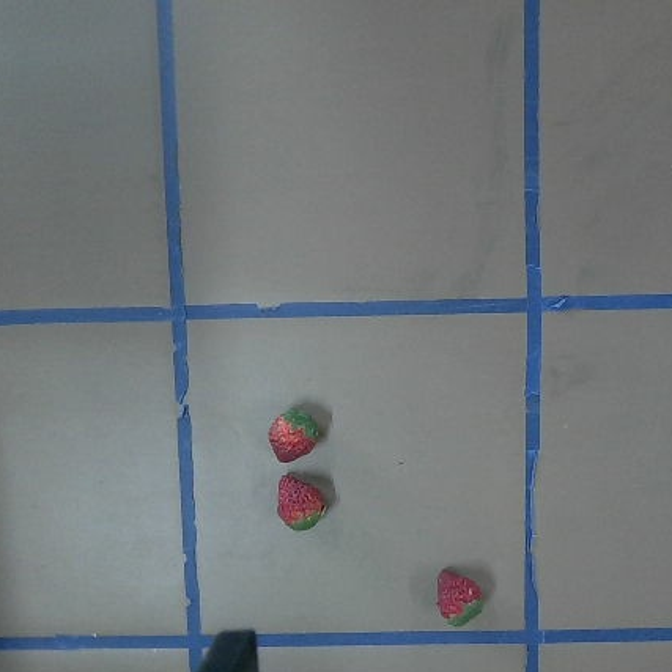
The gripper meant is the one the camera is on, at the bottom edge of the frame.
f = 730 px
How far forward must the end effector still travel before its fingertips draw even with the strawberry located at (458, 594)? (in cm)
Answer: 32.6
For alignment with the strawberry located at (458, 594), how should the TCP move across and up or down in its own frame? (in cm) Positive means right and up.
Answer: [1.0, -12.2]
